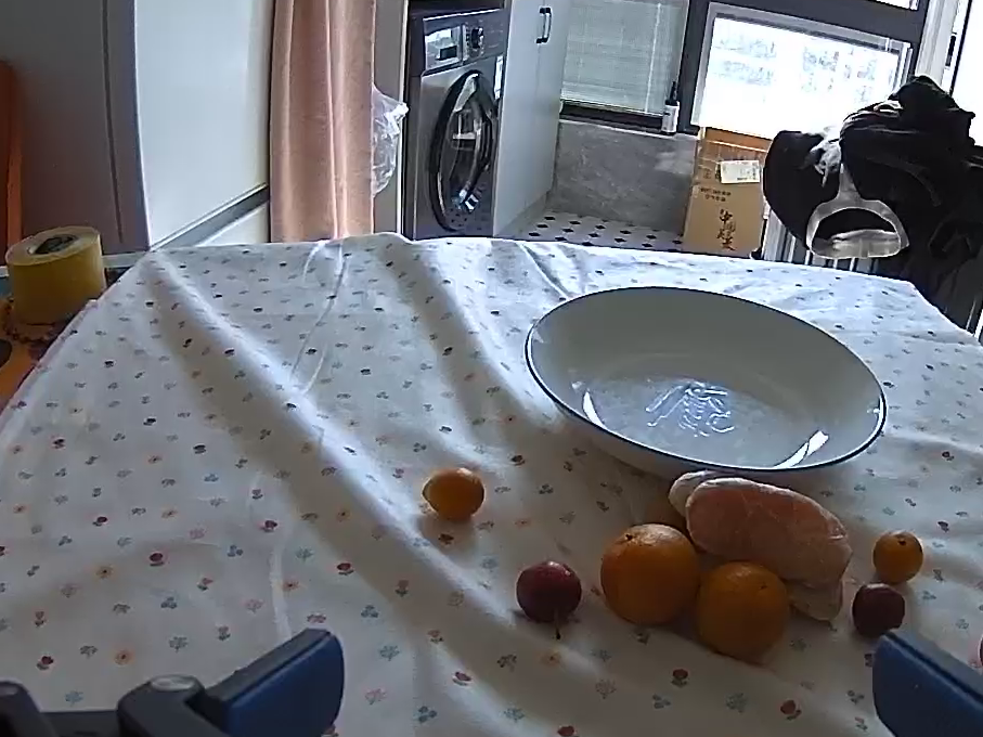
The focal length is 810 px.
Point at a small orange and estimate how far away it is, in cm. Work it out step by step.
Location: (648, 565)
Edge pixels: (650, 524), (650, 624)
Span in the image = 624 − 524 = 100 px
Real span ≈ 4.1 cm
Depth = focal length × real span / span in the image = 810 × 4.1 / 100 = 33.2 cm
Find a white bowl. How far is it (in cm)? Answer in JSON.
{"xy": [677, 379], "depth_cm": 50.1}
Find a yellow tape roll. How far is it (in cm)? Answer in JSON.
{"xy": [52, 267], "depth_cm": 47.6}
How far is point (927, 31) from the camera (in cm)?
244.1
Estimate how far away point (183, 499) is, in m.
0.356
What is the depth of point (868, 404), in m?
0.453
